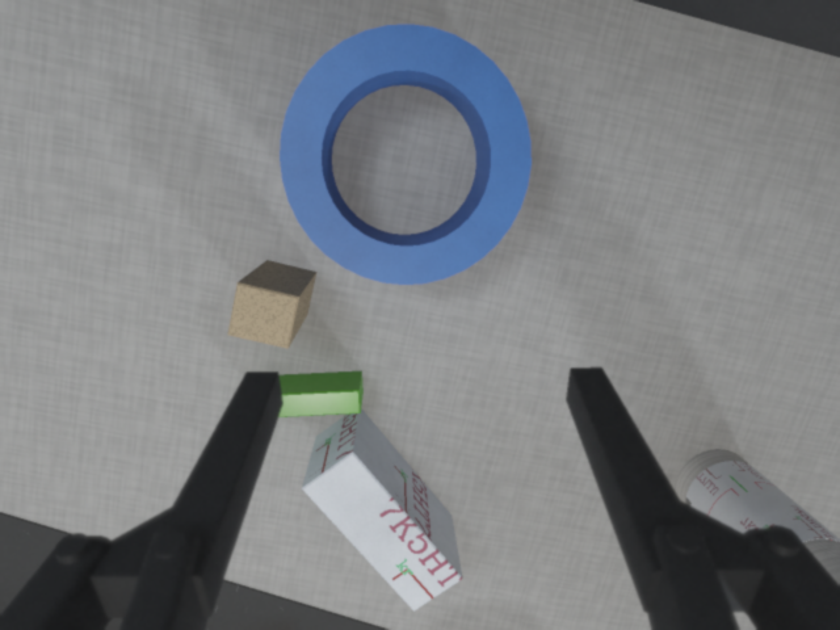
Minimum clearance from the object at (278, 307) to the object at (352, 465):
6.1cm
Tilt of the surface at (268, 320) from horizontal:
0 degrees
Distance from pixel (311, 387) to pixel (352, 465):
5.0cm
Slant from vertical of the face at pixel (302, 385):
0 degrees
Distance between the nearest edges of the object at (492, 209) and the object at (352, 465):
8.3cm
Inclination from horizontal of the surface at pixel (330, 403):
0 degrees
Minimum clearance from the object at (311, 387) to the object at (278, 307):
3.5cm
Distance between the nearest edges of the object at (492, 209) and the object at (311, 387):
6.2cm
